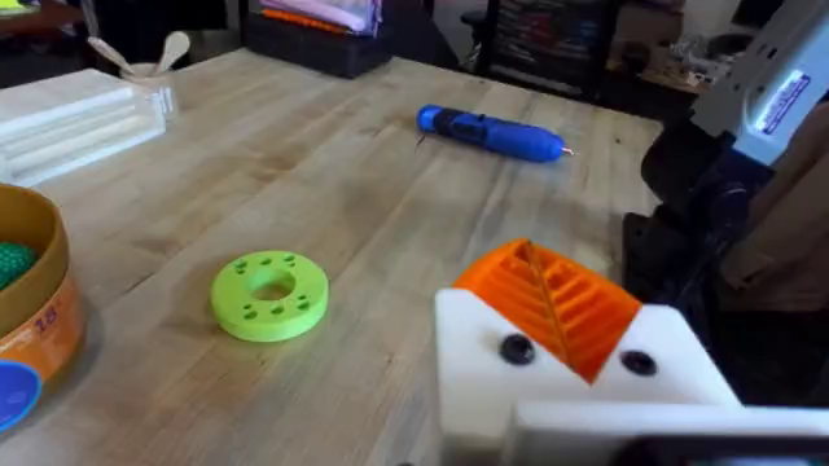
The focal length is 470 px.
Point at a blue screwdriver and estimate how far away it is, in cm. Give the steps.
Position in the image: (492, 132)
Edge pixels: (490, 150), (497, 118)
Span in pixels = sqrt((497 - 490)^2 + (150 - 118)^2) = 33 px
True span ≈ 4.6 cm
Depth = focal length * true span / span in pixels = 470 * 4.6 / 33 = 65.5 cm
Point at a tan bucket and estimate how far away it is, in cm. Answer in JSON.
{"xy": [31, 322], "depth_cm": 25.9}
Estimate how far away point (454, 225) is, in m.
0.527
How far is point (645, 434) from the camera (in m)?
0.085
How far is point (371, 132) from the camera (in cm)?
69.2
